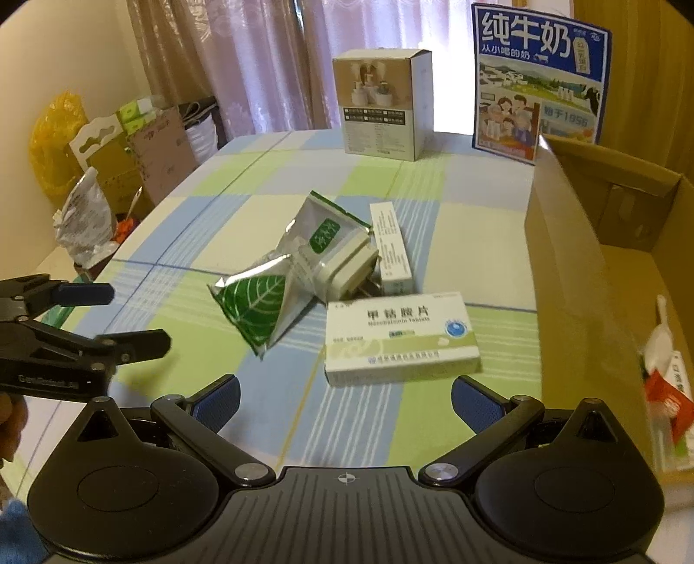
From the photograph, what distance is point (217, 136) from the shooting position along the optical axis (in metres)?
1.394

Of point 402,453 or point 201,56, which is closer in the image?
point 402,453

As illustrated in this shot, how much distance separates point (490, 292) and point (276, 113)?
1466 millimetres

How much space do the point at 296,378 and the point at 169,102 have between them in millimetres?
1938

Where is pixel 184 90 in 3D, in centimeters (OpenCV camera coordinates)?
(-89.6, -117.2, 136.5)

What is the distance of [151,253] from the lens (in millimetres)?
427

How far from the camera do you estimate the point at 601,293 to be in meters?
0.134

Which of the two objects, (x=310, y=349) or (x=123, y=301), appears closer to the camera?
(x=310, y=349)

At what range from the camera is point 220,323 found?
0.319 m

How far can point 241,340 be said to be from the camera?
0.301 metres

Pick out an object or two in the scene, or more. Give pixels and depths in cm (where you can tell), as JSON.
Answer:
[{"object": "yellow bag", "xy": [47, 143]}, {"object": "foil pouch", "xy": [260, 303], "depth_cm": 28.9}, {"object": "crumpled silver bag", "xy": [85, 216], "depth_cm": 85.4}, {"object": "cardboard box", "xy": [564, 277], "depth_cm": 19.9}, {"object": "bench", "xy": [173, 242], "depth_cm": 43.4}]

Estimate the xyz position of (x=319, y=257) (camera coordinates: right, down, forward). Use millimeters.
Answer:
(-25, -43, 311)

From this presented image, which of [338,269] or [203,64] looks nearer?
[338,269]

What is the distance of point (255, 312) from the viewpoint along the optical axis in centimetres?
28.9

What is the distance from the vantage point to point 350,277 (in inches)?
10.63

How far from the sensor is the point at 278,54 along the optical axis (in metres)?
1.119

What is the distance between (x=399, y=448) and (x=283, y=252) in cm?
21.0

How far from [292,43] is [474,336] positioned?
4.755 feet
